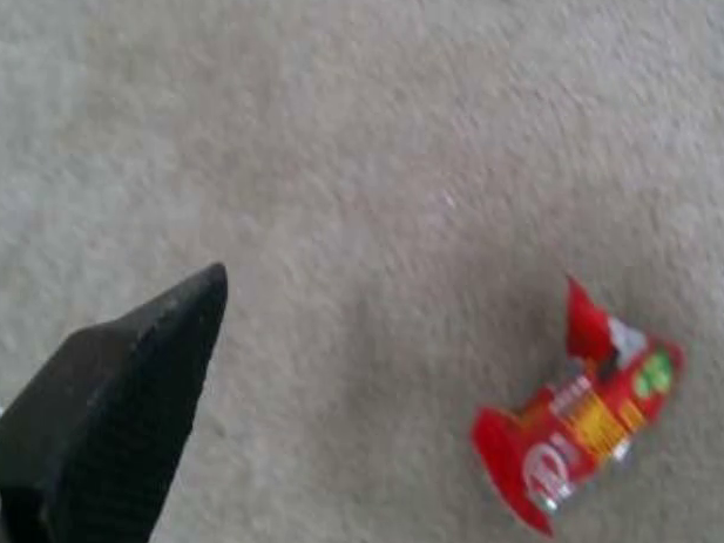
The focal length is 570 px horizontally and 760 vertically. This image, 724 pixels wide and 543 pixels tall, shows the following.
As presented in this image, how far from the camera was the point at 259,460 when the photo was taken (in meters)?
0.190

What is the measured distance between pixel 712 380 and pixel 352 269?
5.14 inches

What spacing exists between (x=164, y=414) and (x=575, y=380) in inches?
5.17

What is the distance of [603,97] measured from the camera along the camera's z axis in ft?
0.644

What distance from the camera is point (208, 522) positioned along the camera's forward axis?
0.615 feet

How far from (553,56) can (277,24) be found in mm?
97

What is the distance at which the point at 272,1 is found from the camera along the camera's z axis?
20.0 cm

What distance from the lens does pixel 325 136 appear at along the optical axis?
0.196 meters

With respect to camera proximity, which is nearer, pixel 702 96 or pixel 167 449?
pixel 167 449

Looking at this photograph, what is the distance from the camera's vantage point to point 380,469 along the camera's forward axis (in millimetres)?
190

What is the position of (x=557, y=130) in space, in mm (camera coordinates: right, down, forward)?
(70, -38, 197)

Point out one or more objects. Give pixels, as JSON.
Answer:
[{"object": "wrapper", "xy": [579, 421]}]

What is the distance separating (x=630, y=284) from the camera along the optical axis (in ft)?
0.636

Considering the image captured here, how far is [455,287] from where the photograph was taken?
0.643ft

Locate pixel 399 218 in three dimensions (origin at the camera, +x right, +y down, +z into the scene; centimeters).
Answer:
(1.3, -1.4, 19.7)

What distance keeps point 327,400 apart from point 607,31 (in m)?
0.139

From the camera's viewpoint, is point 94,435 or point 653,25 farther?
point 653,25
